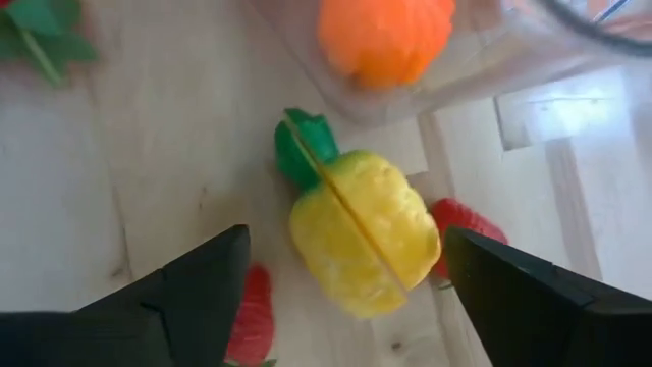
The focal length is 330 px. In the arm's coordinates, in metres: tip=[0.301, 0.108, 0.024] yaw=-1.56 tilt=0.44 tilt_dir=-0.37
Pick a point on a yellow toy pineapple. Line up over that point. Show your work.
Yellow toy pineapple: pixel (363, 229)
Where the gripper would land: (357, 238)
Gap right in the image ≈ 0.001 m
Gap up in the image ≈ 0.003 m
Image right, in the arm's axes = (cos(yaw), sin(yaw)) = (cos(-1.56), sin(-1.56)) = (0.011, -1.000)
Image up, in the arm's axes = (-sin(yaw), cos(yaw)) = (1.000, 0.011)
Move = gap right × image right + gap up × image up = 0.001 × (0.011, -1.000) + 0.003 × (1.000, 0.011) = (0.003, -0.001) m
Target = tip + move = (0.301, 0.108) + (0.003, -0.001) = (0.304, 0.107) m
Distance to move = √(0.003² + (-0.001)²) = 0.003 m
Already lined up (within 0.02 m)? 0.003 < 0.02, so yes
